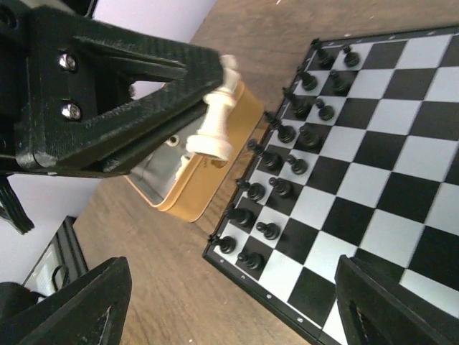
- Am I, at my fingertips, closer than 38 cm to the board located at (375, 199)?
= Yes
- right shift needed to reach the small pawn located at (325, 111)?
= Yes
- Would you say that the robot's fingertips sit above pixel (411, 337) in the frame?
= Yes
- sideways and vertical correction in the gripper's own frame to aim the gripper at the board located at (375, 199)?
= Right: 10.9 cm; down: 3.6 cm
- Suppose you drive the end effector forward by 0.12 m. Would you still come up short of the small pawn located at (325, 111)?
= Yes
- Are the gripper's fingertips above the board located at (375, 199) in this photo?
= No
